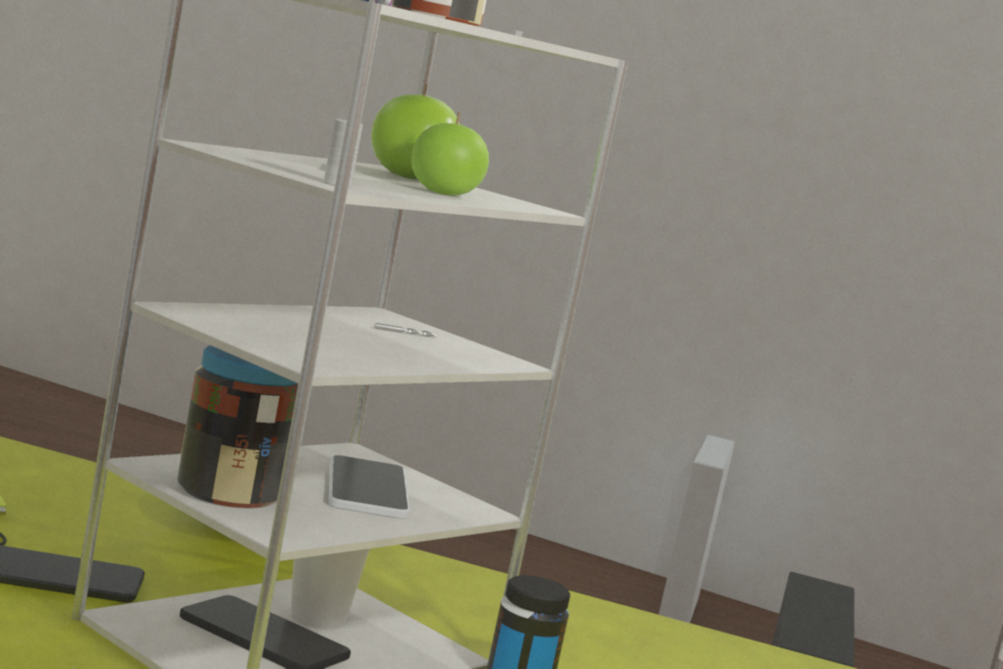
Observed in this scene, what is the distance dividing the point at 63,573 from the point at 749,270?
3.191m

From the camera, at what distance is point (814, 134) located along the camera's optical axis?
4273 millimetres

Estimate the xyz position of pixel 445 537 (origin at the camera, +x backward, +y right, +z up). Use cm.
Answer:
(-130.7, -4.8, -17.2)

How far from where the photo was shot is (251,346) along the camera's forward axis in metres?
1.207

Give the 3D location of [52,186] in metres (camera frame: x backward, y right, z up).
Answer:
(-5.254, -1.534, 0.507)

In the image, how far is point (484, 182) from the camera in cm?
465.5

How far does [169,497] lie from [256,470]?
7.4cm

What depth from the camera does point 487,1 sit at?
460.3cm

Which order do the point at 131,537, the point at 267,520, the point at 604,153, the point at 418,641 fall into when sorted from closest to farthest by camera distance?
the point at 267,520
the point at 604,153
the point at 418,641
the point at 131,537

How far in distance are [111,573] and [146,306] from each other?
296 millimetres

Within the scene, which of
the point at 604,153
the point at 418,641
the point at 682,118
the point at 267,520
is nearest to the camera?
the point at 267,520

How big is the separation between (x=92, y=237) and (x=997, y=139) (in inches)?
115.40

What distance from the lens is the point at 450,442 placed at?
4.769 meters

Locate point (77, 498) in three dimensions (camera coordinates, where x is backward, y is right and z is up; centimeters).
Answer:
(-164.2, -45.2, -17.5)

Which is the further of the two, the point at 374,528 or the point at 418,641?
the point at 418,641

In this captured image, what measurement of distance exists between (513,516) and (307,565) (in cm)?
19.2

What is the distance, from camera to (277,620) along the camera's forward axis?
138.1 cm

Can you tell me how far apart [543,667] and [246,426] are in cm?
33.9

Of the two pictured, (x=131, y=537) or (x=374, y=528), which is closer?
(x=374, y=528)

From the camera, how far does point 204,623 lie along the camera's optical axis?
1345 millimetres

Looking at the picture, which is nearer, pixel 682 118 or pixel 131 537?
pixel 131 537

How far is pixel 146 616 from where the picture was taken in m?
1.350

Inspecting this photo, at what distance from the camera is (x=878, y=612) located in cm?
431.6
